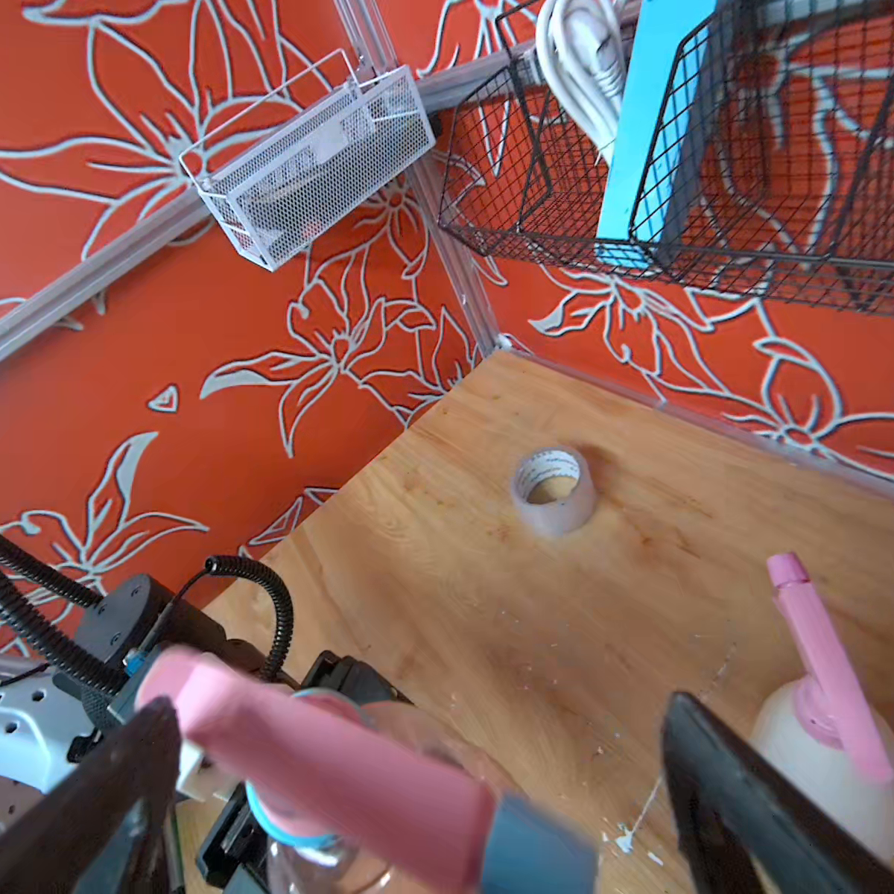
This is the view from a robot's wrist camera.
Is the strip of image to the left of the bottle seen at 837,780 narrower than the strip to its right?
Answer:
no
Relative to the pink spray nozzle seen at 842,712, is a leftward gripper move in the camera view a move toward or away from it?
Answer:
away from
